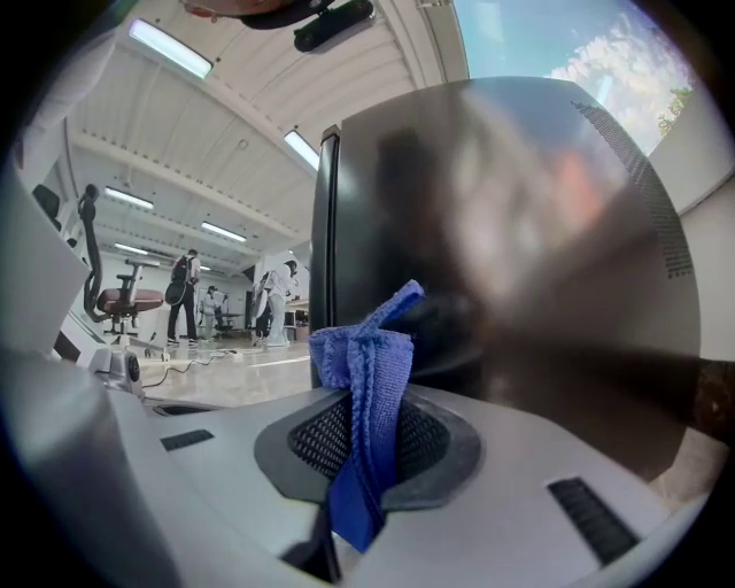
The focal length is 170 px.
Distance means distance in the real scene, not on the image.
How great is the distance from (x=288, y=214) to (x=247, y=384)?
417.6 centimetres

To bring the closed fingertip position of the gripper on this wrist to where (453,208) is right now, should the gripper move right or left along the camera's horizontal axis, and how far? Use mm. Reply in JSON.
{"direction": "right", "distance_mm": 63}

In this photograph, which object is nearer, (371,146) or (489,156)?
(489,156)

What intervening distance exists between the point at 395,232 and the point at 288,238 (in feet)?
17.611

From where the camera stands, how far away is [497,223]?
3.68 inches

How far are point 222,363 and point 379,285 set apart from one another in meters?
1.513

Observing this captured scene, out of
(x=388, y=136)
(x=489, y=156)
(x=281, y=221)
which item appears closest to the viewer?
(x=489, y=156)

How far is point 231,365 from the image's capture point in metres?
0.977

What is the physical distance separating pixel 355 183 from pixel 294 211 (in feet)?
14.594

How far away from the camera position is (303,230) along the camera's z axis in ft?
14.852

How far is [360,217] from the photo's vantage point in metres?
0.135

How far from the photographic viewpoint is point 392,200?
12.5cm

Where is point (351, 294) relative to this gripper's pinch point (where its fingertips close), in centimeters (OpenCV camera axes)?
(-0.8, -5.4, 2.4)

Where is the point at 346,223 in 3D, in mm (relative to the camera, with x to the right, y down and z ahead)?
(-22, -61, 139)

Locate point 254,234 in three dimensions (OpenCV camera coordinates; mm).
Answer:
(-3383, -1741, 4281)

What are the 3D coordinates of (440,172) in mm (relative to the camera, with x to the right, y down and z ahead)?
(52, -93, 111)

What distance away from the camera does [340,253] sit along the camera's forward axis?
0.454 feet

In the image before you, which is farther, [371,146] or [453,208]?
[371,146]

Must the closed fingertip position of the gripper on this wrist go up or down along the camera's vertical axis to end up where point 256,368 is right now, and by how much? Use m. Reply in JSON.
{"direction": "down", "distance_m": 0.439}

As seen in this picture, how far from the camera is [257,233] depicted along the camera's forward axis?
4.265 metres

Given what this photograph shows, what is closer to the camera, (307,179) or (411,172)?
(411,172)

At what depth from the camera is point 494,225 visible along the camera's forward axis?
9.4cm

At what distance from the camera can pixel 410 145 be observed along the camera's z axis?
12.3 cm

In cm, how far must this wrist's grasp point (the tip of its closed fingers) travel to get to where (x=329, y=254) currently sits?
10.0

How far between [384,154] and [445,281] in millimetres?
129

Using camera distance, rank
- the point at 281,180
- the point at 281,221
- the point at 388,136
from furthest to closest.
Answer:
1. the point at 281,221
2. the point at 281,180
3. the point at 388,136
